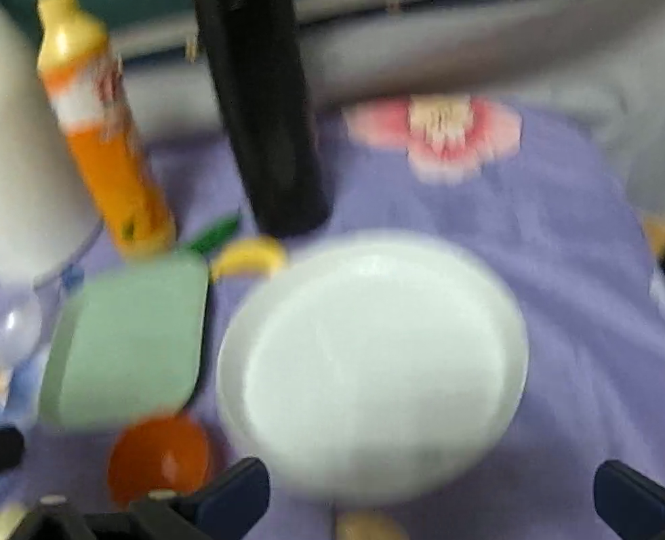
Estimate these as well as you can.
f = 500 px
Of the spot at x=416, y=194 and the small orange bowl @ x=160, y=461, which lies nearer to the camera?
the small orange bowl @ x=160, y=461
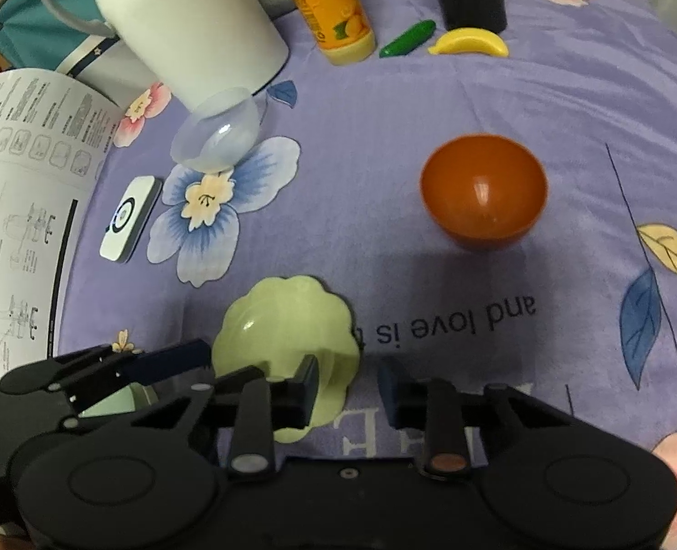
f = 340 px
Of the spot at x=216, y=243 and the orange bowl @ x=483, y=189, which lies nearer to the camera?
the orange bowl @ x=483, y=189
